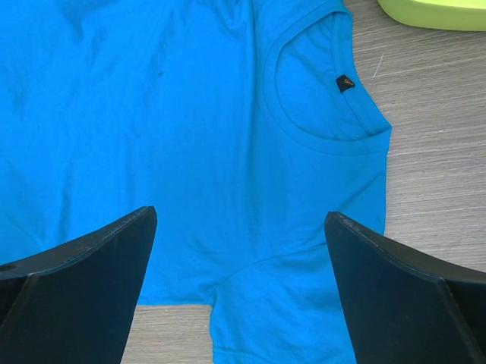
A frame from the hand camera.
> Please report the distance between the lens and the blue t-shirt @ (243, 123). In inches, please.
Approximately 14 inches.
